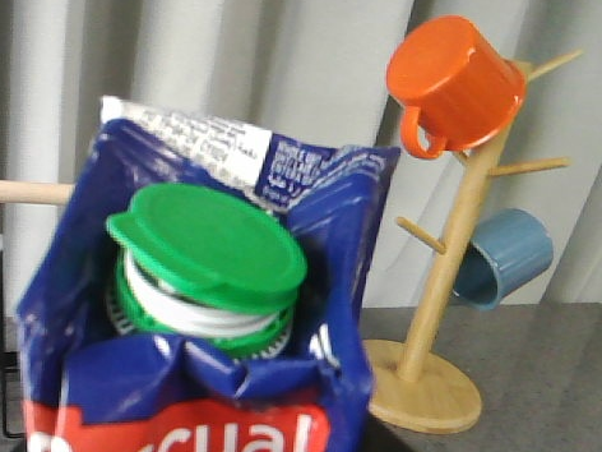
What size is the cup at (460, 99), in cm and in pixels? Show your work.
Actual size ≈ 9.0 cm
Edges: (439, 18), (473, 145)
Apparent size = √((473 - 439)² + (145 - 18)²) = 131 px
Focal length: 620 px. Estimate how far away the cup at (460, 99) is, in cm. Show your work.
Distance = focal length · actual size / apparent size = 620 · 9.0 / 131 = 42.6 cm
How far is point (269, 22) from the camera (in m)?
0.57
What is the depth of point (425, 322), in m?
0.55
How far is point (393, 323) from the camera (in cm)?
69.6
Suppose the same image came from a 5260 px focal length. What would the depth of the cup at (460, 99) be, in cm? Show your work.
Distance = focal length · actual size / apparent size = 5260 · 9.0 / 131 = 361.4 cm
